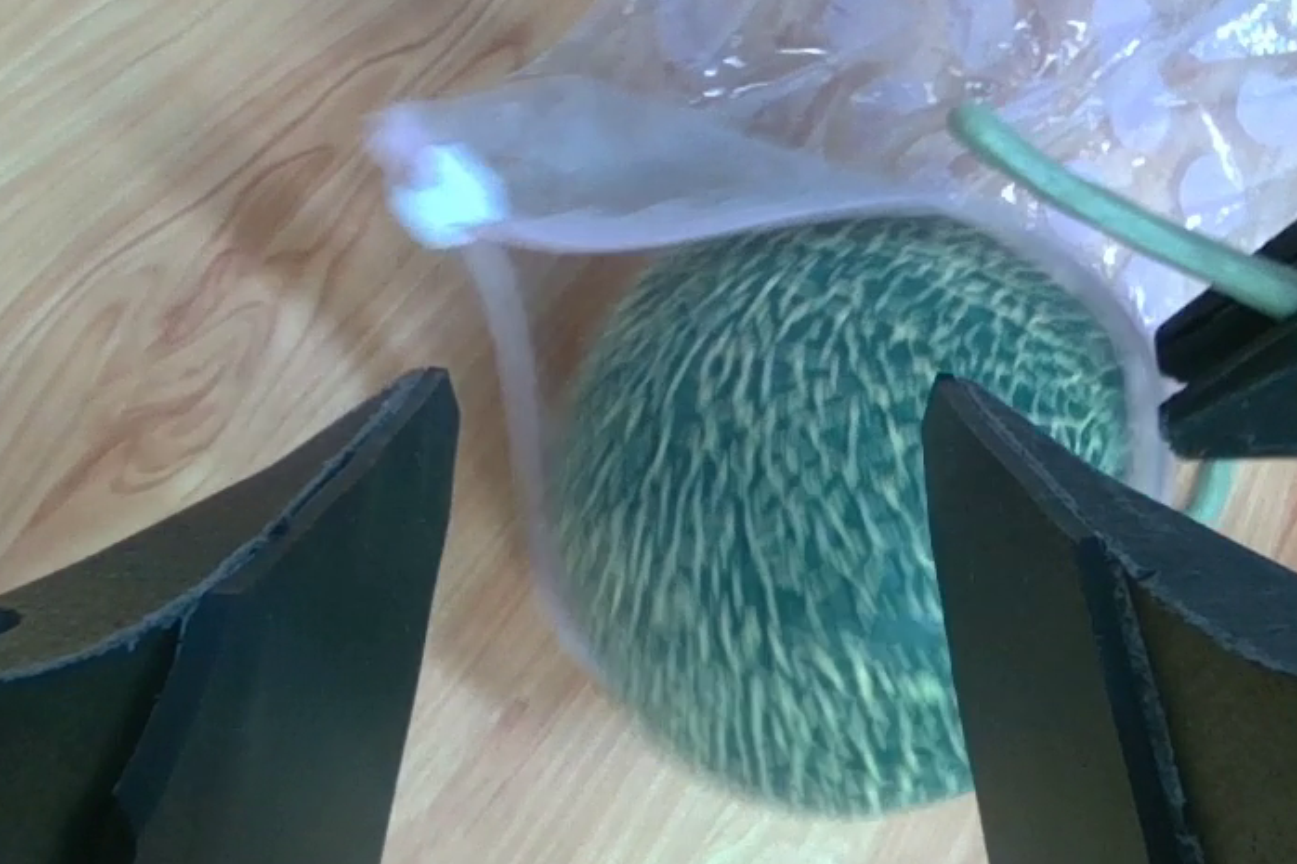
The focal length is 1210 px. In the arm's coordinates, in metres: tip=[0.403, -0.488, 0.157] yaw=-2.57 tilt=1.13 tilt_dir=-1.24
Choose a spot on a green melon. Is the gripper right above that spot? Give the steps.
Green melon: pixel (740, 471)
Going straight down, the gripper lands at: (418, 444)
Offset right in the image ≈ 0.035 m
Offset up in the image ≈ -0.006 m
Image right, in the arm's axes = (cos(yaw), sin(yaw)) = (cos(-2.57), sin(-2.57)) = (-0.841, -0.541)
Image up, in the arm's axes = (-sin(yaw), cos(yaw)) = (0.541, -0.841)
Move = offset right × image right + offset up × image up = 0.035 × (-0.841, -0.541) + (-0.006) × (0.541, -0.841) = (-0.033, -0.014) m
Target = tip + move = (0.403, -0.488) + (-0.033, -0.014) = (0.370, -0.502) m
Length of the move = √((-0.033)² + (-0.014)²) = 0.036 m
Lined up (within 0.02 m)? 0.036 ≥ 0.02, so no
